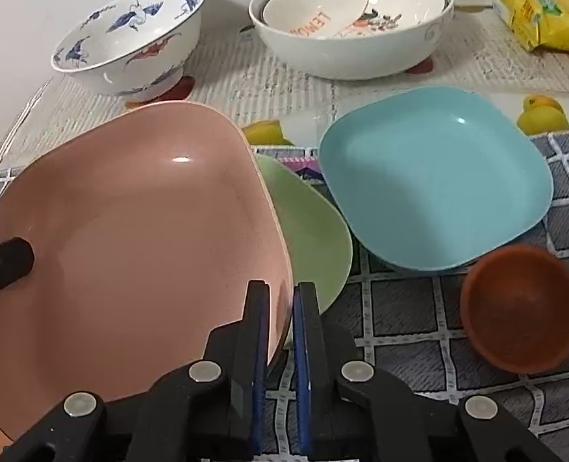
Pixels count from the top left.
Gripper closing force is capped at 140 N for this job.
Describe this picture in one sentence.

A black gripper holds a pink plate on edge over a table with other colored plates, a small brown bowl and some white patterned bowls.

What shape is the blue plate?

A square with rounded corners

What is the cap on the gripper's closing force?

The gripper's closing force is capped at 140 N.

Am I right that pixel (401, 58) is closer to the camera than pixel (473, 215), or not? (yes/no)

No.

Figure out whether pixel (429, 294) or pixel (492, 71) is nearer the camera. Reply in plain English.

pixel (429, 294)

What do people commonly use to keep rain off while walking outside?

An umbrella

